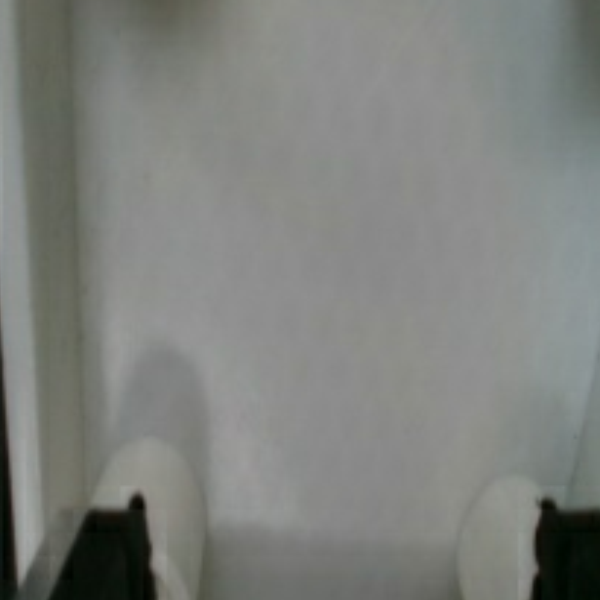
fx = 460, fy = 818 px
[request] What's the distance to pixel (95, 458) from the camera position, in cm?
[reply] around 13.6 cm
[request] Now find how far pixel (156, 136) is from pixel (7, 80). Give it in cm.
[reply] around 3.4 cm
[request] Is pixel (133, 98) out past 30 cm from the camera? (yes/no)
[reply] no
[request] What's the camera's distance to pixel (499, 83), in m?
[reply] around 0.122 m
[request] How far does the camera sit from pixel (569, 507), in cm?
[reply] around 15.1 cm
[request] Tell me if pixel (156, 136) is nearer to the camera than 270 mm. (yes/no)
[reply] yes
